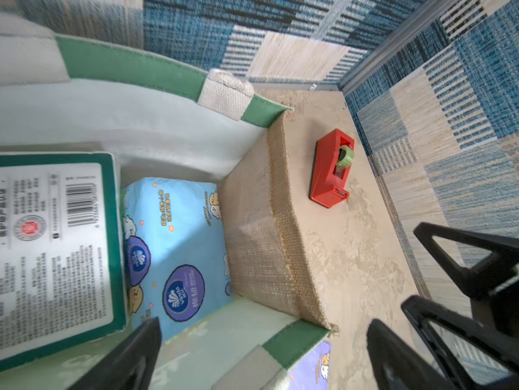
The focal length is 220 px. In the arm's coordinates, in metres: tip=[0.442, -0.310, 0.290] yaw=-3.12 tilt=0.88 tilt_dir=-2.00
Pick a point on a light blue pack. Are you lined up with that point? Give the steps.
Light blue pack: at (174, 242)
Spot straight below the gripper: (199, 285)
Error right in the picture: about -0.028 m
Error up in the picture: about 0.038 m
Picture right, in the arm's axes = (cos(yaw), sin(yaw)) = (cos(-3.12), sin(-3.12)) = (-1.000, -0.022)
Picture up, in the arm's axes = (-sin(yaw), cos(yaw)) = (0.022, -1.000)
Move = error right * picture right + error up * picture up = -0.028 * (-1.000, -0.022) + 0.038 * (0.022, -1.000) = (0.029, -0.037) m
New position = tip + move = (0.442, -0.310) + (0.029, -0.037) = (0.471, -0.347) m
Length of the move = sqrt(0.029^2 + (-0.037)^2) = 0.047 m
Lined up (within 0.02 m)? 0.047 >= 0.02, so no
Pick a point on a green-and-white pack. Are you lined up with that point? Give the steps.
Green-and-white pack: at (38, 242)
Spot straight below the gripper: (199, 285)
Error right in the picture: about -0.118 m
Error up in the picture: about 0.033 m
Picture right, in the arm's axes = (cos(yaw), sin(yaw)) = (cos(-3.12), sin(-3.12)) = (-1.000, -0.022)
Picture up, in the arm's axes = (-sin(yaw), cos(yaw)) = (0.022, -1.000)
Move = error right * picture right + error up * picture up = -0.118 * (-1.000, -0.022) + 0.033 * (0.022, -1.000) = (0.119, -0.030) m
New position = tip + move = (0.442, -0.310) + (0.119, -0.030) = (0.561, -0.340) m
Length of the move = sqrt(0.119^2 + (-0.030)^2) = 0.123 m
Lined up (within 0.02 m)? 0.123 >= 0.02, so no
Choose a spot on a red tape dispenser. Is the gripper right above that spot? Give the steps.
Red tape dispenser: at (330, 169)
Spot straight below the gripper: (199, 285)
Error right in the picture: about 0.267 m
Error up in the picture: about 0.193 m
Picture right, in the arm's axes = (cos(yaw), sin(yaw)) = (cos(-3.12), sin(-3.12)) = (-1.000, -0.022)
Picture up, in the arm's axes = (-sin(yaw), cos(yaw)) = (0.022, -1.000)
Move = error right * picture right + error up * picture up = 0.267 * (-1.000, -0.022) + 0.193 * (0.022, -1.000) = (-0.263, -0.199) m
New position = tip + move = (0.442, -0.310) + (-0.263, -0.199) = (0.179, -0.509) m
Length of the move = sqrt((-0.263)^2 + (-0.199)^2) = 0.330 m
Lined up (within 0.02 m)? 0.330 >= 0.02, so no
